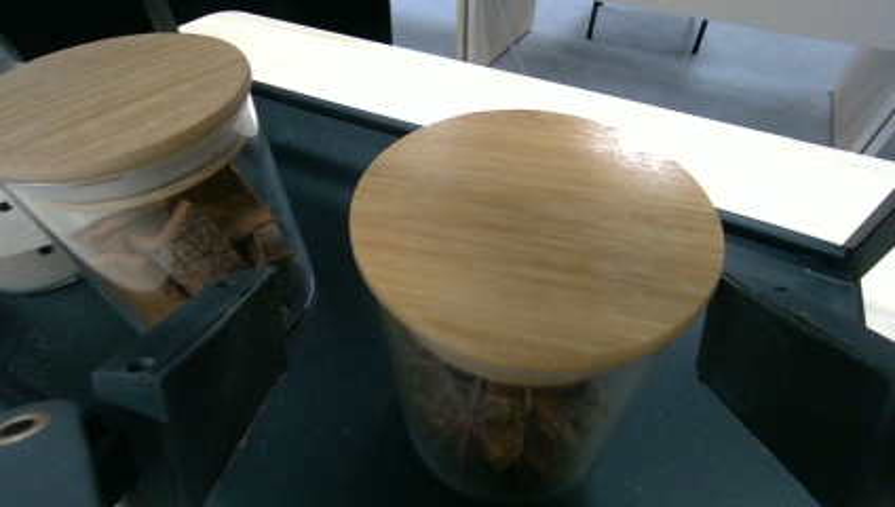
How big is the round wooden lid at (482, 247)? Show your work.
Physical span ≈ 6.4 cm
Edges: (353, 247), (722, 247)
Span in pixels = 722 - 353 = 369 px
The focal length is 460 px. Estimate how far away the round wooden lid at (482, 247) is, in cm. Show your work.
Distance = focal length × physical span / span in pixels = 460 × 6.4 / 369 = 8.0 cm
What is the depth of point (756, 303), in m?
0.078
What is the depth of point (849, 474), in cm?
6.4
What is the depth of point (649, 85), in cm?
166.5
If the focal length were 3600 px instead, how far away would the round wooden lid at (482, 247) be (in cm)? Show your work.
Distance = focal length × physical span / span in pixels = 3600 × 6.4 / 369 = 62.4 cm
